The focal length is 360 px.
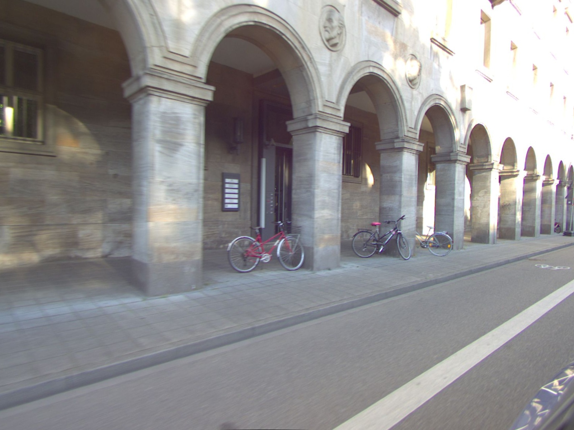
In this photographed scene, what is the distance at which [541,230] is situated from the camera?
23280 mm

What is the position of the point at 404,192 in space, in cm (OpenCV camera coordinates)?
(330, -62, 1023)

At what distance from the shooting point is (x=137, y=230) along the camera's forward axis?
5418 mm

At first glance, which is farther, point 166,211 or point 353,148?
point 353,148

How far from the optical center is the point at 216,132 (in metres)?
9.84

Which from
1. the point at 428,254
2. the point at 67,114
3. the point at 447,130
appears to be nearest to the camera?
the point at 67,114

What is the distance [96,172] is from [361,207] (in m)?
10.1

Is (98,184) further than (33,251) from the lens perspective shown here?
Yes

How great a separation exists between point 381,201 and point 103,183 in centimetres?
748

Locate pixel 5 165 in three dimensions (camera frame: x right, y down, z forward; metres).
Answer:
(-5.43, -0.92, 6.57)

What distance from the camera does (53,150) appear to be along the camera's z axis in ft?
23.2

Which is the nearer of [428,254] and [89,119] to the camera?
[89,119]

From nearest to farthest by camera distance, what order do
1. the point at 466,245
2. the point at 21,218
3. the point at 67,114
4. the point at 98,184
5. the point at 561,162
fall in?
the point at 21,218, the point at 67,114, the point at 98,184, the point at 466,245, the point at 561,162

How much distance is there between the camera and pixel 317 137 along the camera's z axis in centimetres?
760

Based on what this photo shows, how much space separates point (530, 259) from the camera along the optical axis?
1158 cm

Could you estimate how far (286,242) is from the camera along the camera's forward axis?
762cm

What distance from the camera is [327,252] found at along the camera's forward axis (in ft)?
26.0

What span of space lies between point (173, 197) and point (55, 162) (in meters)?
3.65

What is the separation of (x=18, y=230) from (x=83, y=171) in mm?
1678

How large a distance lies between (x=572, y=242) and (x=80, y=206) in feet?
67.4

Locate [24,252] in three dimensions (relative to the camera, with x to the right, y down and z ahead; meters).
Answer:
(-5.23, 0.72, 6.81)

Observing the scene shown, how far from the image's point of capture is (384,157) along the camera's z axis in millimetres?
10530

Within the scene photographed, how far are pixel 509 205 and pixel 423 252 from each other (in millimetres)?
9661
